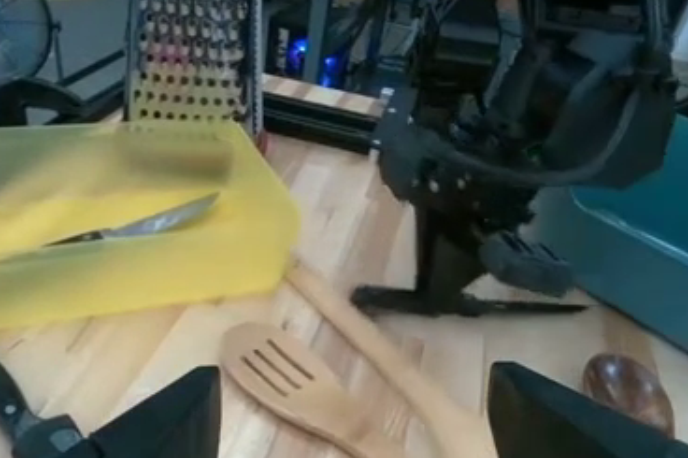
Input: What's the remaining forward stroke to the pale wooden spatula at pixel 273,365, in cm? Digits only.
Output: 27.4
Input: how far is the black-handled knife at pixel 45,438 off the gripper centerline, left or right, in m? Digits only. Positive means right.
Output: -0.156
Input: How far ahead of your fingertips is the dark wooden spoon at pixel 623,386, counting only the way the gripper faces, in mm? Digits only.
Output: 272
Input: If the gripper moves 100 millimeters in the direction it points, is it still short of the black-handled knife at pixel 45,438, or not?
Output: yes
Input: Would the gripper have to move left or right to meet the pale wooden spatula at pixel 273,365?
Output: left
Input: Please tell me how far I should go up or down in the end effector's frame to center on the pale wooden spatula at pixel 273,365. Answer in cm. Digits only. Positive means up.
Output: -13.5
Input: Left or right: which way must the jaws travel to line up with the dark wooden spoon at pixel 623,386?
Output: right
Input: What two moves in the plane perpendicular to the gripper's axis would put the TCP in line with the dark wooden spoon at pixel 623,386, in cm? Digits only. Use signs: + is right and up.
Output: 20.6, -15.0
